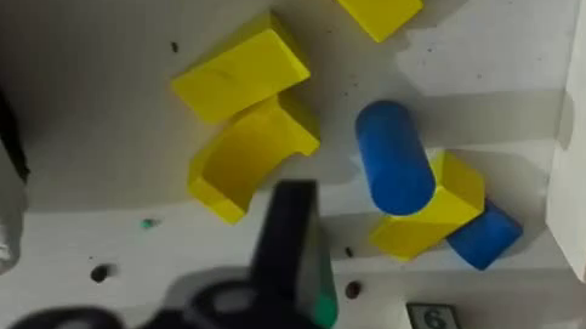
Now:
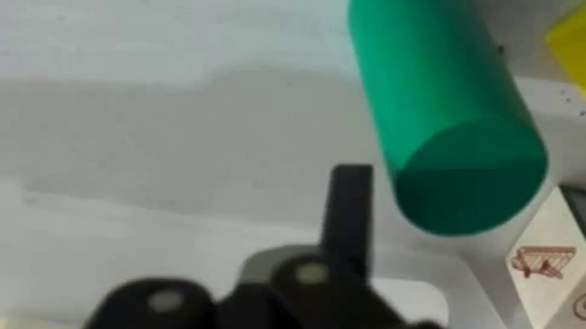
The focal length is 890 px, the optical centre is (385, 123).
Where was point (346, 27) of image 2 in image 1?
hidden
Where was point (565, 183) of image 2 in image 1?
[409, 302]
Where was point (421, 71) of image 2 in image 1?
hidden
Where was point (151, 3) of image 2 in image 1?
[190, 262]
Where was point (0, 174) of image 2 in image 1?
out of view
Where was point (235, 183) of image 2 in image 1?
out of view
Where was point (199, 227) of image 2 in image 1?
out of view
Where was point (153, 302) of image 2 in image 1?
on the gripper
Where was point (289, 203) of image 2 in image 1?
out of view
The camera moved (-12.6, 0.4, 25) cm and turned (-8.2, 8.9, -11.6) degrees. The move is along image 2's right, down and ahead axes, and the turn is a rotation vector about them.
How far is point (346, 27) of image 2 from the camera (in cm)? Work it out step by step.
In image 1: hidden, so can't triangulate
Depth ≈ 20.4 cm
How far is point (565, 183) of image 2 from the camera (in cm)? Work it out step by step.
In image 1: (409, 302)
Lens distortion: small
Without the rotation = (409, 302) rotated by (8.2, -8.9, 11.6) degrees = (248, 161)
Shift in x = 248 - 565 = -317 px
Pixels from centre = 248 - 385 = -137 px
Depth = (focal length · move right - pixels from centre · move ahead) / shift = (890 · (-12.6) - (-137) · 25) / (-317) = (-11214 - (-3425)) / (-317) = -7789 / (-317) = 24.6 cm
